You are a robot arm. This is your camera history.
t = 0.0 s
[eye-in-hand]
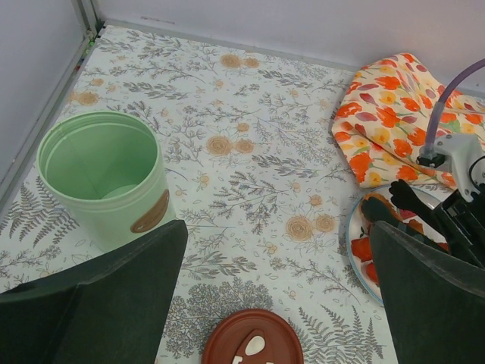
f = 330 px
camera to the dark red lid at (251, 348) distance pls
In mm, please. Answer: 362mm
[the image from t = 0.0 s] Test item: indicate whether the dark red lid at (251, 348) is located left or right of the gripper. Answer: left
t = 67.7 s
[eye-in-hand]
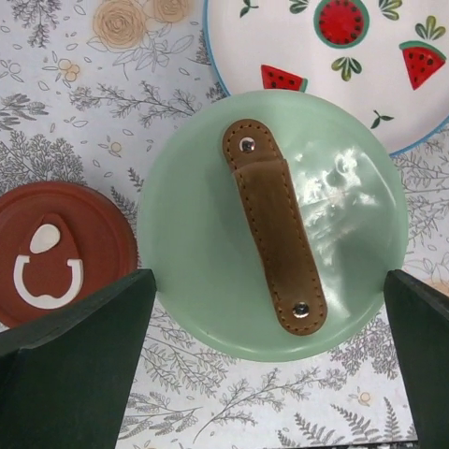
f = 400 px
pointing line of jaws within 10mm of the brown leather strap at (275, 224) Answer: no
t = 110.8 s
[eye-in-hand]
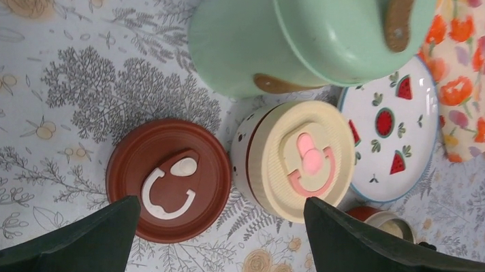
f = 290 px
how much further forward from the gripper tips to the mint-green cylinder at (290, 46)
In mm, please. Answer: 70mm
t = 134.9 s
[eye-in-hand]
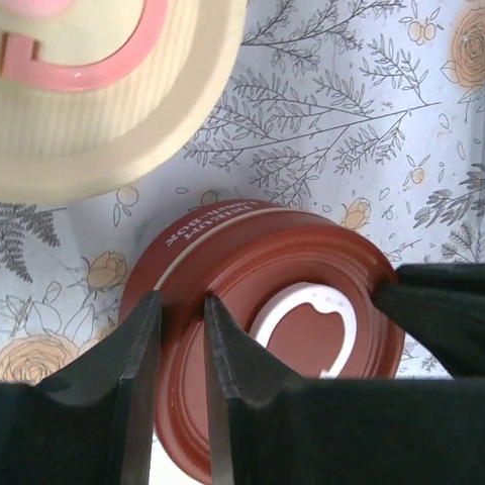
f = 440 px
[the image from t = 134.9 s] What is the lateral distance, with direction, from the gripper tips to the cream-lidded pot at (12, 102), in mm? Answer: 43mm to the left
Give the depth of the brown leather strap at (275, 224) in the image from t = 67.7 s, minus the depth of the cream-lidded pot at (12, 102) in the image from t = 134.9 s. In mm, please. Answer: 24mm
